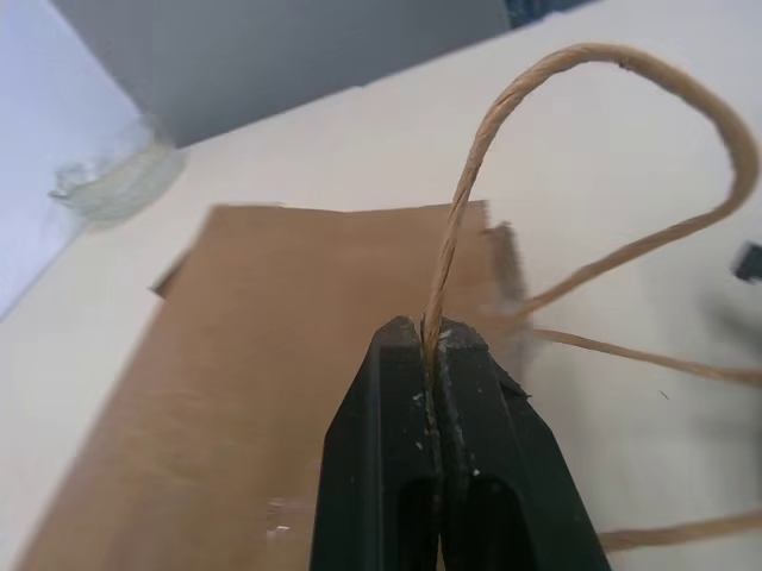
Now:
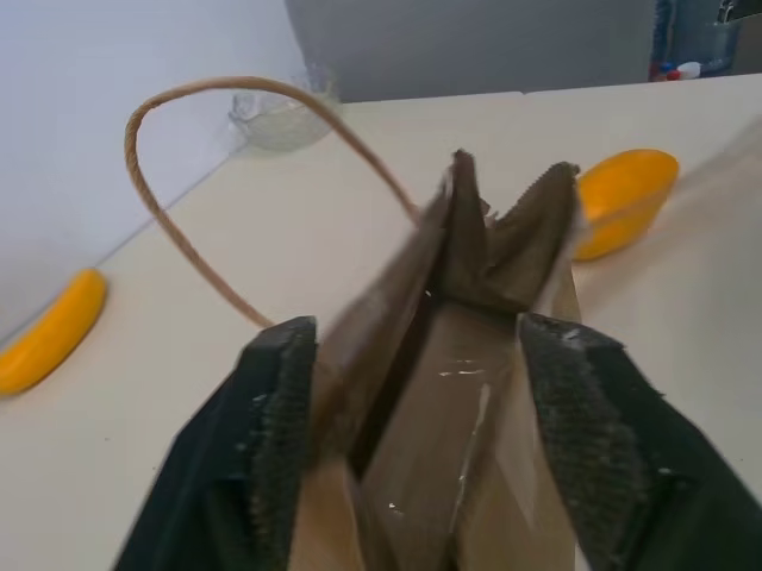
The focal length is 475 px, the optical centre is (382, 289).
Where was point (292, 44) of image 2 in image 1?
[116, 98]
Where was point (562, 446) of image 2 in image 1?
on the gripper
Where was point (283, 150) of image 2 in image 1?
[125, 216]
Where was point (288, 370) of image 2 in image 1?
on the gripper
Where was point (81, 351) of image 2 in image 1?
out of view
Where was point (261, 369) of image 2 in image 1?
on the gripper
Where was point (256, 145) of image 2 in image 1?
[95, 218]
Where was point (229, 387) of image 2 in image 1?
on the gripper
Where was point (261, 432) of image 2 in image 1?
on the gripper
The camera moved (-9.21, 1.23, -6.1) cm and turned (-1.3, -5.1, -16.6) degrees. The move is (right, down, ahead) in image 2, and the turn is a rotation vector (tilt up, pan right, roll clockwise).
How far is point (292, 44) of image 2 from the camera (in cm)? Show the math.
In image 1: (116, 98)
Lens distortion: small
With the camera's turn undone = (116, 98) rotated by (1.3, 5.1, 16.6) degrees = (230, 33)
Shift in x = 230 - 292 = -62 px
Pixels from centre = 230 - 382 = -152 px
Depth = (focal length · move right - pixels from centre · move ahead) / shift = (475 · (-9.21) - (-152) · (-6.1)) / (-62) = (-4374.75 - 927.2) / (-62) = -5301.95 / (-62) = 85.5 cm
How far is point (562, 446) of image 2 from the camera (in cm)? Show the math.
In image 1: it moves with the camera, so can't triangulate
Depth by eye ≈ 8.0 cm
